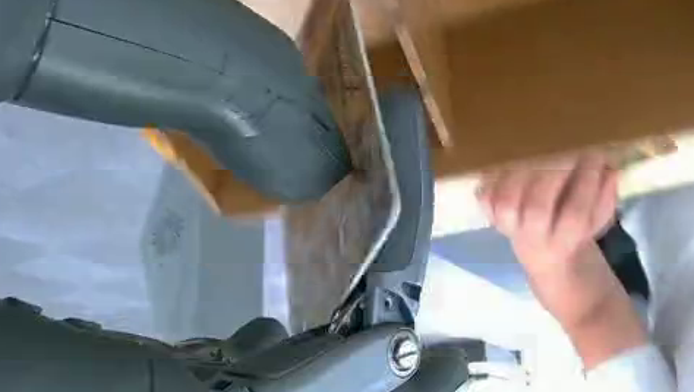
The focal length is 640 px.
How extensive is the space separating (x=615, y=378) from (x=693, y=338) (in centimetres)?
10.9

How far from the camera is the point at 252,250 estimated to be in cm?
144.2

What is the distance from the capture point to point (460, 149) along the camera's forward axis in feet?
0.707

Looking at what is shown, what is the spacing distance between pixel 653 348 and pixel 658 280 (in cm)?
11.8

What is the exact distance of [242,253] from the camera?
140.8cm

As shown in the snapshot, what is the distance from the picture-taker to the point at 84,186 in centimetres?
240.0

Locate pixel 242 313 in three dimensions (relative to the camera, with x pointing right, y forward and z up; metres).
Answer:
(-0.226, 1.355, -0.255)

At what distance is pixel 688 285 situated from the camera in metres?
0.813

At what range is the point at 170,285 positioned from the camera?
132.2 centimetres

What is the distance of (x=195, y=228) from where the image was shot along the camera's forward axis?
133.0cm

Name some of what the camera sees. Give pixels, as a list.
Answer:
- cardboard box (596, 57)
- thin brown card (350, 179)

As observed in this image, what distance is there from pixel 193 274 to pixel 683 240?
2.914 ft

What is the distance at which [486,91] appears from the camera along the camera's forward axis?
22.2 cm

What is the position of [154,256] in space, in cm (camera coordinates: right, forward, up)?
(-42.3, 138.2, -13.4)
